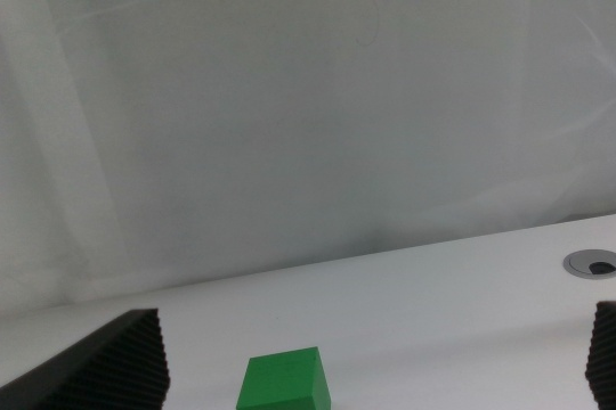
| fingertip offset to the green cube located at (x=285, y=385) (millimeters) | left by 53, down by 148, forward by 169 |
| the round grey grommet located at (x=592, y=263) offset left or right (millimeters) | right by 219 |
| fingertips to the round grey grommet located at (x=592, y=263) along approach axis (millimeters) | 357 |
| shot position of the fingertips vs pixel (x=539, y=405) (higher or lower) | higher |
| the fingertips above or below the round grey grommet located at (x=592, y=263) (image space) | below |
